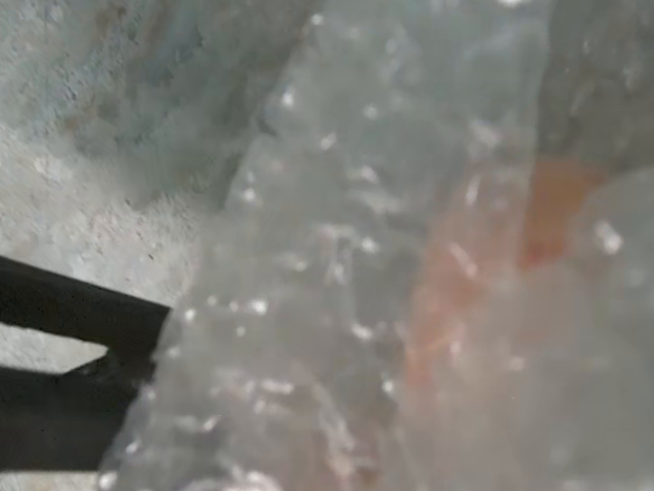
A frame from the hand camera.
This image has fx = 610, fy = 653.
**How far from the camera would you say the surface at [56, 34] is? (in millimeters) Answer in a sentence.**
The camera is 204 mm from the surface at [56, 34].

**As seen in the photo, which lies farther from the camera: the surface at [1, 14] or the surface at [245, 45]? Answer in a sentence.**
The farther one is the surface at [1, 14].

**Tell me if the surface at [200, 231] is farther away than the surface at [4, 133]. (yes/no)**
no

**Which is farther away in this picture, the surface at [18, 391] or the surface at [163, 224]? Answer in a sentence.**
That's the surface at [163, 224].

